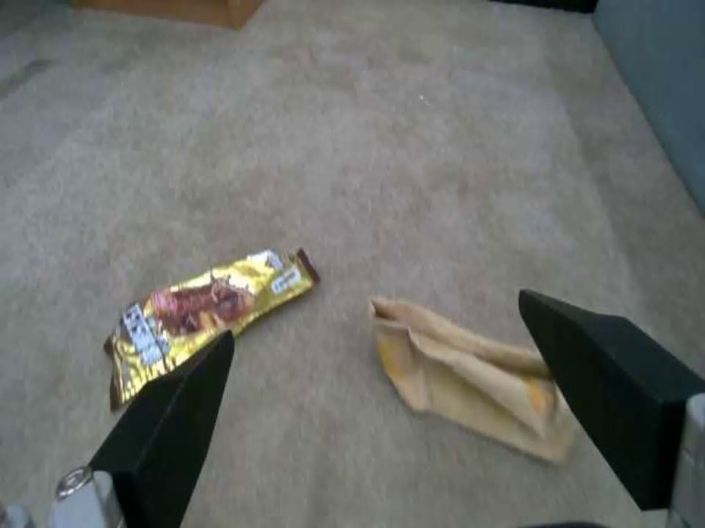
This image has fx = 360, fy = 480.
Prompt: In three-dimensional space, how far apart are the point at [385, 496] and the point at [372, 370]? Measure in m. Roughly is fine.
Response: Straight line: 0.08 meters.

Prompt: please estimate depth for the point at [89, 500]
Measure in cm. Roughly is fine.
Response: Somewhere near 6 centimeters.

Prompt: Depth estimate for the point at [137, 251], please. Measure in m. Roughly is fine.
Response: 0.40 meters.

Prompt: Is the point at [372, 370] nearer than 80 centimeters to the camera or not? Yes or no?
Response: yes

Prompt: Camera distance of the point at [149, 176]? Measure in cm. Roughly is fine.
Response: Estimated at 48 centimeters.

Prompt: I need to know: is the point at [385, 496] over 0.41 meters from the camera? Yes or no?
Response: no

